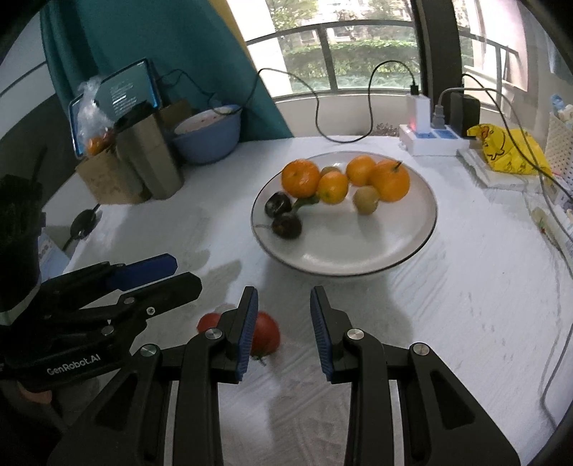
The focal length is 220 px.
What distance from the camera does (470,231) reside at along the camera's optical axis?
0.523 feet

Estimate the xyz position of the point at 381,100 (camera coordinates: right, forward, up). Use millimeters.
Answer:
(746, 1348, 1024)

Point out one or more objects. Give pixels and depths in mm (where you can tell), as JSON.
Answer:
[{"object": "paper bag", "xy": [107, 176], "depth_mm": 322}, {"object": "power strip", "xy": [433, 138], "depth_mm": 243}, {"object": "yellow bag", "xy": [505, 148]}, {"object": "kiwi", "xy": [365, 199], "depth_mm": 190}, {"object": "white plate", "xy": [411, 229], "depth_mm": 172}, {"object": "blue bowl", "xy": [207, 138], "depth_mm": 333}]

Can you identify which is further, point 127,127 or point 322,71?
point 322,71

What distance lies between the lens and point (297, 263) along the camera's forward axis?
0.593ft

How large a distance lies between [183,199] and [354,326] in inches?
11.85

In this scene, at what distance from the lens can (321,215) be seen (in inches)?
8.62

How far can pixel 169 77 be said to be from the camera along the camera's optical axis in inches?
15.00

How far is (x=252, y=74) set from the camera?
0.970 ft

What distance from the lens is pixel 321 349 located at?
0.08 meters

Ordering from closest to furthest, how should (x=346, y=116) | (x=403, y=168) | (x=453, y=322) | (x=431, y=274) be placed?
(x=453, y=322) < (x=431, y=274) < (x=403, y=168) < (x=346, y=116)

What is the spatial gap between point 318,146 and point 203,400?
0.36 m

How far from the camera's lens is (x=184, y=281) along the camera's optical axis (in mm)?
123

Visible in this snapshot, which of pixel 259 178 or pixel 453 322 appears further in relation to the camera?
pixel 259 178

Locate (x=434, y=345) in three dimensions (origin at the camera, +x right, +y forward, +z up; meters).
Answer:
(0.104, 0.111, -0.077)

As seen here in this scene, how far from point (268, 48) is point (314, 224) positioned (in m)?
1.93

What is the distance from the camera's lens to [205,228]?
25.8 centimetres

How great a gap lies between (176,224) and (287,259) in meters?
0.18
